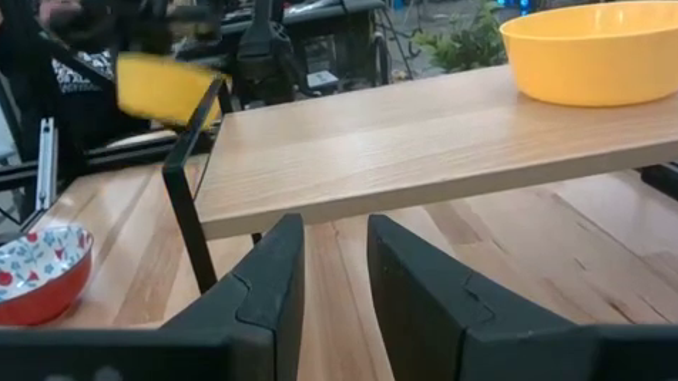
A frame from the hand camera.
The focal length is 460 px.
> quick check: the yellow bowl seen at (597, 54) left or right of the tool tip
Right
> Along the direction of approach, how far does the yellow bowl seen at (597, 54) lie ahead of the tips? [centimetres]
17.4 cm
